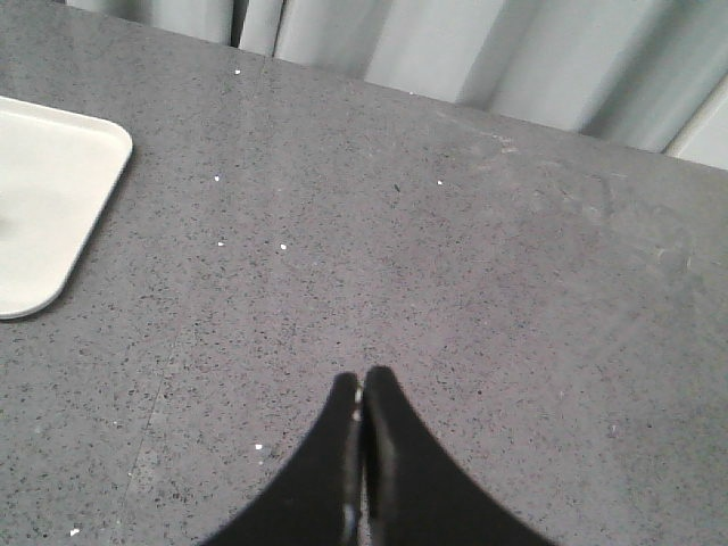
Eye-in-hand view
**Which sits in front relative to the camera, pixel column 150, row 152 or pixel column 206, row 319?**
Pixel column 206, row 319.

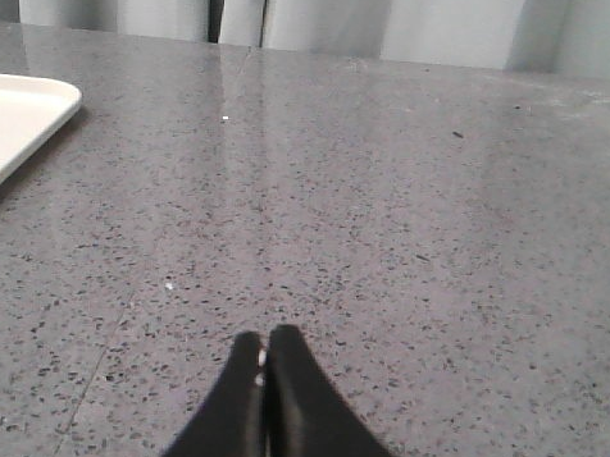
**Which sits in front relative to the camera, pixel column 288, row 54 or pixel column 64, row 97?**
Pixel column 64, row 97.

